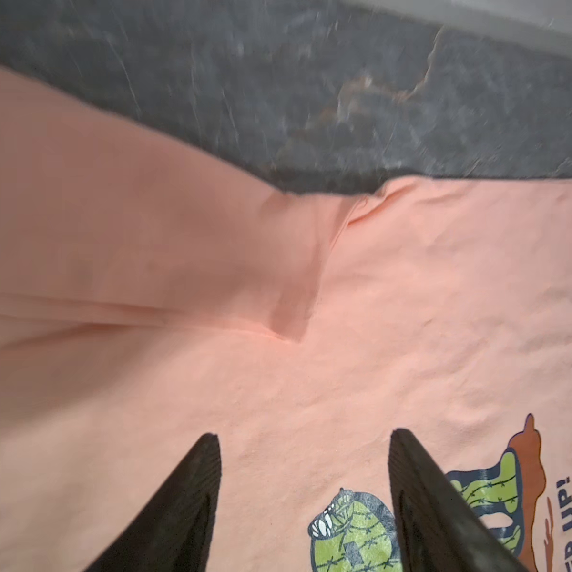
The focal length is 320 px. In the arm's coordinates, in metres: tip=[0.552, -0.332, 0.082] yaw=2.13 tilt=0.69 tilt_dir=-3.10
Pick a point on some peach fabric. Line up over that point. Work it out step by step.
Peach fabric: at (50, 237)
Going straight down, the gripper lands at: (253, 407)
Gap right in the picture ≈ -0.082 m
Gap up in the picture ≈ 0.068 m
Picture right, in the arm's axes = (cos(yaw), sin(yaw)) = (cos(2.13), sin(2.13)) = (-0.531, 0.848)
Picture up, in the arm's axes = (-sin(yaw), cos(yaw)) = (-0.848, -0.531)
Move = gap right × picture right + gap up × picture up = -0.082 × (-0.531, 0.848) + 0.068 × (-0.848, -0.531) = (-0.014, -0.106) m
New position = tip + move = (0.552, -0.332) + (-0.014, -0.106) = (0.538, -0.438) m
Length of the move = √((-0.014)² + (-0.106)²) = 0.107 m
Lined up already (within 0.02 m)? 0.107 ≥ 0.02, so no
